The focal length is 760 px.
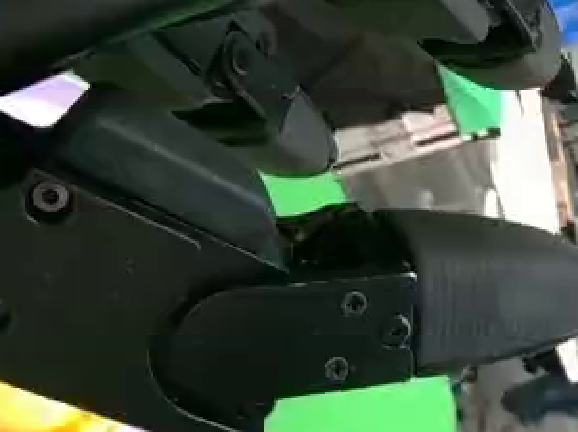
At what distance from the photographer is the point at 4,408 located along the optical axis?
0.28 m

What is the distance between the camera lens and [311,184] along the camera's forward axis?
0.62m

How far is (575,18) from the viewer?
106.4cm

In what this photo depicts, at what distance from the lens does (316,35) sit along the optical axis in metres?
1.06

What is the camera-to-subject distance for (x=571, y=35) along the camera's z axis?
109.3 cm

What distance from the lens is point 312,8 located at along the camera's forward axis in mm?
1035

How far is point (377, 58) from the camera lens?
107.1cm

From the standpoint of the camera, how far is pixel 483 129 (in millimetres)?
1098

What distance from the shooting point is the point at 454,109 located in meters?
1.09
